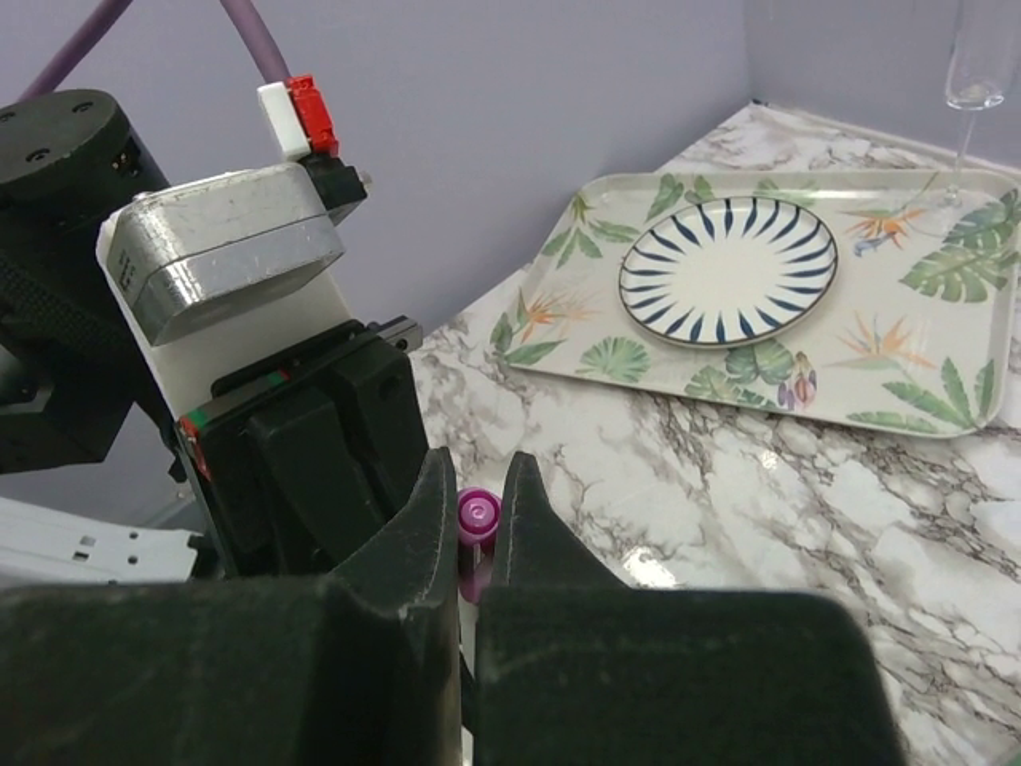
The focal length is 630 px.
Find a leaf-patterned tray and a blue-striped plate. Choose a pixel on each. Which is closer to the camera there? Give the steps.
Leaf-patterned tray: at (902, 351), depth ≈ 50.7 cm
Blue-striped plate: at (728, 270), depth ≈ 61.4 cm
Compare the depths: 50.7 < 61.4
Closer: leaf-patterned tray
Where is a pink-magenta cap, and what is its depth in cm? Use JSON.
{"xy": [476, 503], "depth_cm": 11.1}
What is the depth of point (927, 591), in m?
0.403
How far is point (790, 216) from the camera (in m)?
0.623
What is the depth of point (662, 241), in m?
0.667
